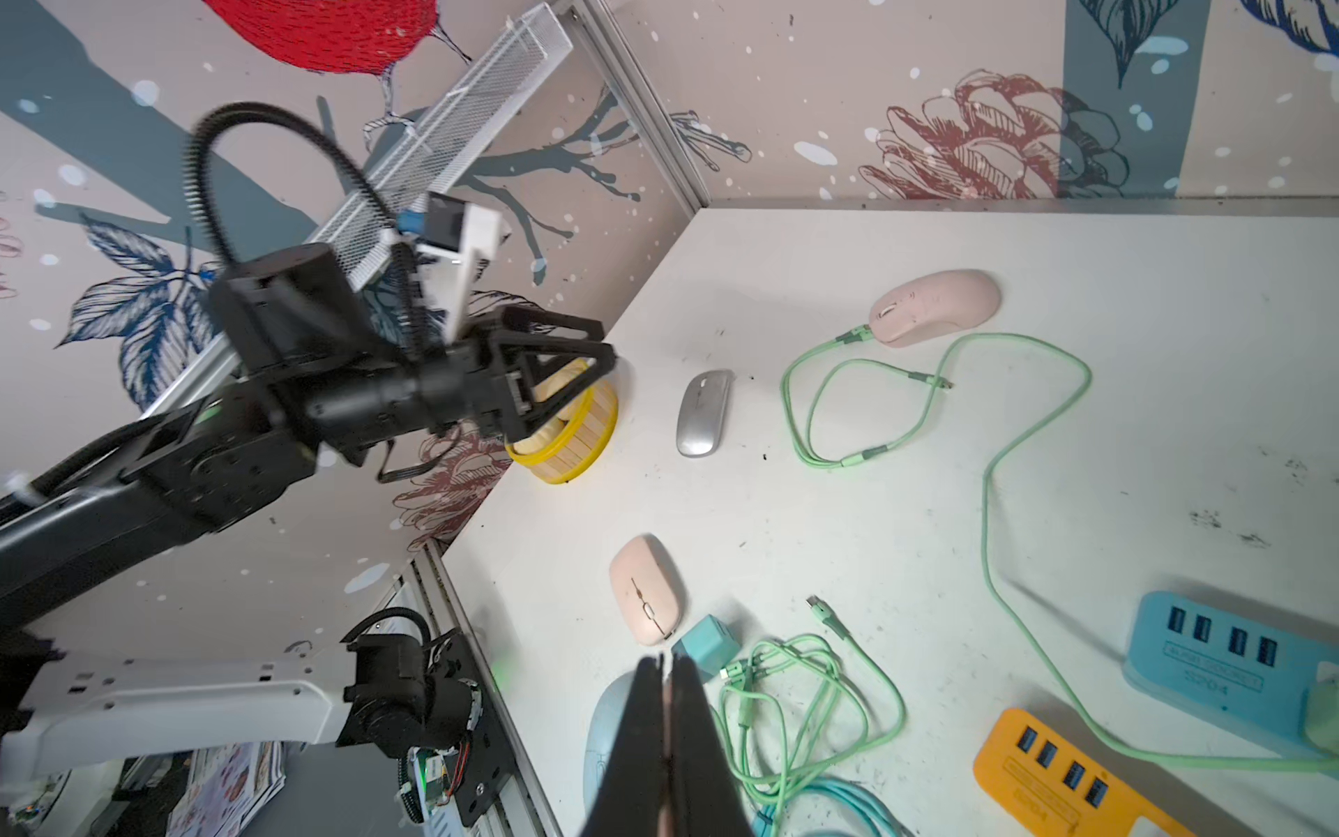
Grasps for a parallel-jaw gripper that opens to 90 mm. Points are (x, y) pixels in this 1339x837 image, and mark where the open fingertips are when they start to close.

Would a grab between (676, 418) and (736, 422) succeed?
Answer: Yes

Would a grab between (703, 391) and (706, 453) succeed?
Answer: No

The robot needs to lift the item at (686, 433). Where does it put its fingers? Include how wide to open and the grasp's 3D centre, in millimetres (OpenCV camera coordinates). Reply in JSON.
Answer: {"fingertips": [[672, 435], [734, 430]], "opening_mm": 85, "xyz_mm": [43, 22, 557]}

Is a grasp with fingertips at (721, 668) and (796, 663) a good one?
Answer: No

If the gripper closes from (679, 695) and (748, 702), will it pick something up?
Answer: No

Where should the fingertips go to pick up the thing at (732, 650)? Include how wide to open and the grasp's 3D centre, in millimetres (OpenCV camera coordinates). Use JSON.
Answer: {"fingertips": [[681, 670], [746, 621]], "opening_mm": 72, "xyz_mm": [42, 190, 413]}

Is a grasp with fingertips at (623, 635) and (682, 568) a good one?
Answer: Yes

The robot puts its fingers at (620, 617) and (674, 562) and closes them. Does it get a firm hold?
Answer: Yes

